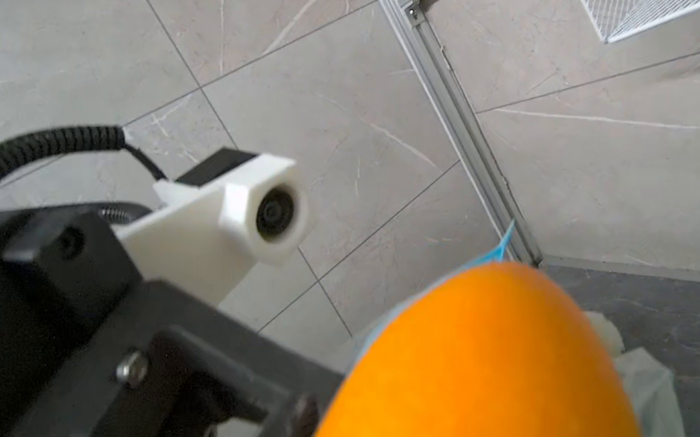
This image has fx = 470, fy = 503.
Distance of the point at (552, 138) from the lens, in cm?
56 cm

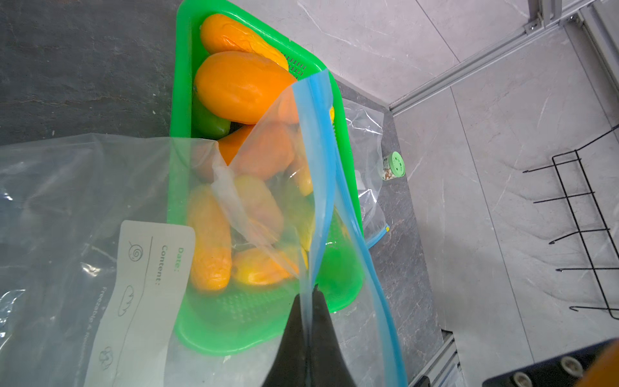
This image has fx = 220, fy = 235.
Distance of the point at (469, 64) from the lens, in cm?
67 cm

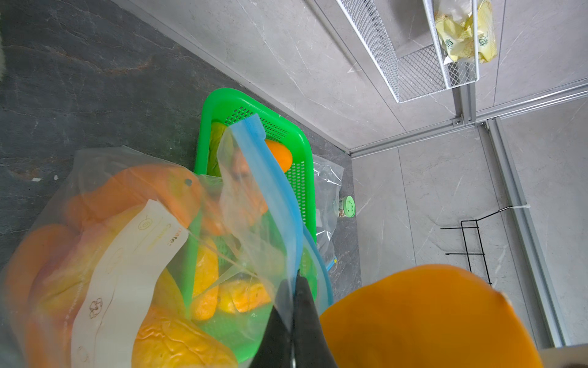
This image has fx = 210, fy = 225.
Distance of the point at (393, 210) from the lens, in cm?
84 cm

